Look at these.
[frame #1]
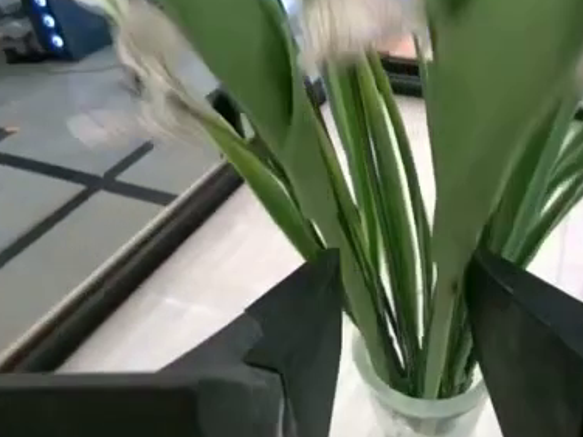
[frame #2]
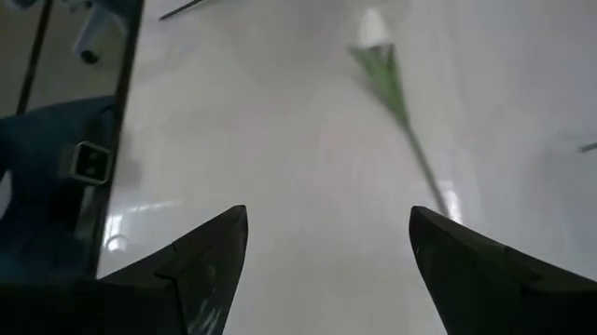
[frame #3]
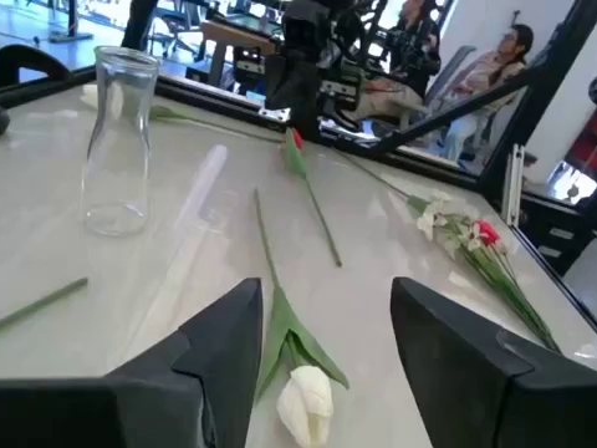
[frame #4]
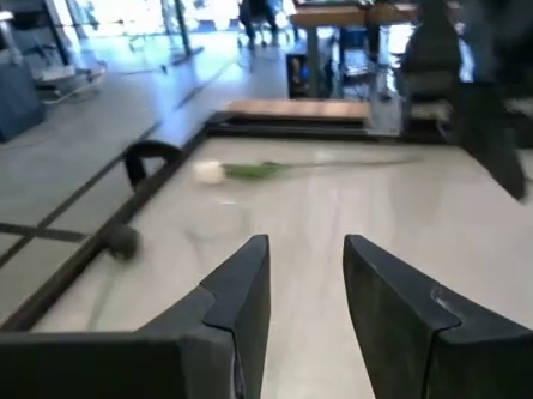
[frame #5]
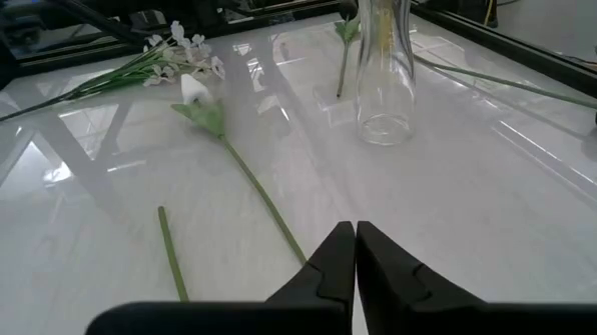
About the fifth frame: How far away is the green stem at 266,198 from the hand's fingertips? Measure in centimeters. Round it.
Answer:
My estimate: 17 centimeters.
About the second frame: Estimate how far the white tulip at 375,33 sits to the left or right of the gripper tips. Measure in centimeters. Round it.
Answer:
Close to 7 centimeters to the right.
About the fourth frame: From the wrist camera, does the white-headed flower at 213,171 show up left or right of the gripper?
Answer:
Left, no doubt.
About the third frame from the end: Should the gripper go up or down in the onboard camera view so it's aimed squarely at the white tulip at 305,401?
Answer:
Shift down, then it points at the white tulip at 305,401.
